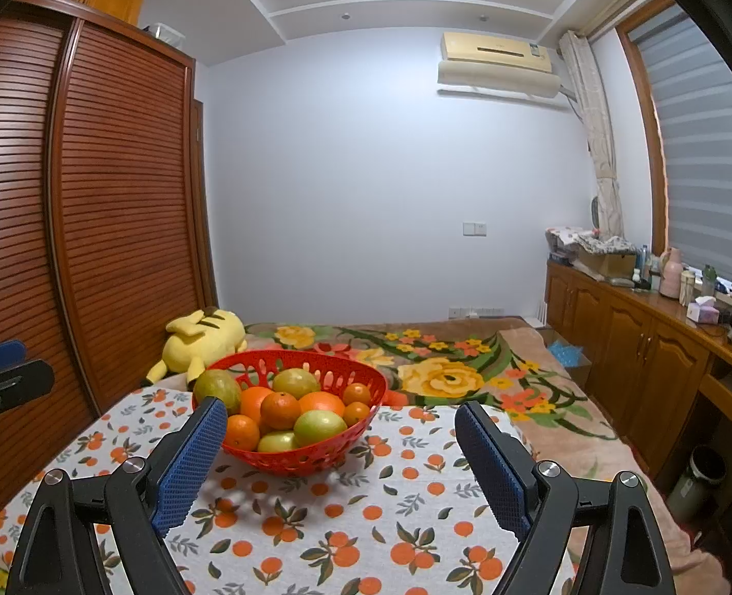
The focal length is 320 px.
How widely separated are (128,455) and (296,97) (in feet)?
7.706

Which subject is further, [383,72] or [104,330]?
[383,72]

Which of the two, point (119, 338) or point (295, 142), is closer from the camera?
point (119, 338)

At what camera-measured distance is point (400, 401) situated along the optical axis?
3.142ft

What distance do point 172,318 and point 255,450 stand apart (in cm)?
102.9

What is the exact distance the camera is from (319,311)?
7.737 ft

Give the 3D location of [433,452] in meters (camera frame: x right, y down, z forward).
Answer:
(0.092, 0.202, 0.375)

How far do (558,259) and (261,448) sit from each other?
2.238 m

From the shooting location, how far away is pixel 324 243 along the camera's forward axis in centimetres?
222.0

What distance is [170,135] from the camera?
1016 mm

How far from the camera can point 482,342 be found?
1333 mm

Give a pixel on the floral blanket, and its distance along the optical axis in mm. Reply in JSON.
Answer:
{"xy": [452, 369], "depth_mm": 1140}

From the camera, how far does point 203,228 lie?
208.3 cm

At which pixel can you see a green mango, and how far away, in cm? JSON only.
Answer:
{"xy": [216, 388], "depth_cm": 31.7}

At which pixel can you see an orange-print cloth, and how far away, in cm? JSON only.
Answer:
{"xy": [350, 538], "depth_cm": 24.9}

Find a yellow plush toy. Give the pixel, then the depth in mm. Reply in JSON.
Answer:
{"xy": [206, 340], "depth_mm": 1045}

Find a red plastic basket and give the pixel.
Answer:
(373, 384)

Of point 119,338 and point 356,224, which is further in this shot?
point 356,224

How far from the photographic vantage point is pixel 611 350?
4.150ft

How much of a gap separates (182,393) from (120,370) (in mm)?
536

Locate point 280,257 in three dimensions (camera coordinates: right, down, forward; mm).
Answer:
(-626, -298, 2271)

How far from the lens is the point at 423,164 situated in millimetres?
2014
